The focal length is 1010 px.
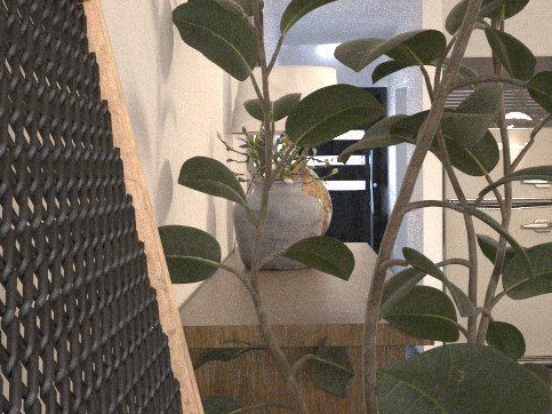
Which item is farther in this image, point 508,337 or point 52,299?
point 508,337

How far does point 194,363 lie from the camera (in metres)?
1.74

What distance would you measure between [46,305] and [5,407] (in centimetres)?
10

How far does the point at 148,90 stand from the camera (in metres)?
1.64

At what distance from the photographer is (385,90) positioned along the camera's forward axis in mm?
10604

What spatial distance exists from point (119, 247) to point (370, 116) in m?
1.04

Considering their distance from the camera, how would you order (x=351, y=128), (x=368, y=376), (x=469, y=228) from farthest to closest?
(x=351, y=128), (x=469, y=228), (x=368, y=376)

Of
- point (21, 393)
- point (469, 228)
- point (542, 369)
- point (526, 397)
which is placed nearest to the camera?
point (21, 393)

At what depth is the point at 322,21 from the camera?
8.92m

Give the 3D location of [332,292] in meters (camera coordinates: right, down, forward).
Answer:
(0.12, 0.18, 2.14)

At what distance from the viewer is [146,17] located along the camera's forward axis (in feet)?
5.40

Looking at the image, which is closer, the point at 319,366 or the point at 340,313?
the point at 319,366

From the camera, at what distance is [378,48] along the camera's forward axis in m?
1.21

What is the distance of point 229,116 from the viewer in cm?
335

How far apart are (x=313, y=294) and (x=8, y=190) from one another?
1608mm

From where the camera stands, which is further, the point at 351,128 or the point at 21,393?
the point at 351,128

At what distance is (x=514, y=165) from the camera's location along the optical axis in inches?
63.1

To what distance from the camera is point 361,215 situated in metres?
10.7

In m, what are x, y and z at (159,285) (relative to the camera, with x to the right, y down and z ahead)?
(-0.10, 0.07, 0.86)

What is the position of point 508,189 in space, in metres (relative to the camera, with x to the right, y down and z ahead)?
(0.37, -0.03, 1.59)

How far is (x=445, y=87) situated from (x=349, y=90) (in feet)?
1.75

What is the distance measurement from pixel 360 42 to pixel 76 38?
533mm

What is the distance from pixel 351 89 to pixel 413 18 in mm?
6289
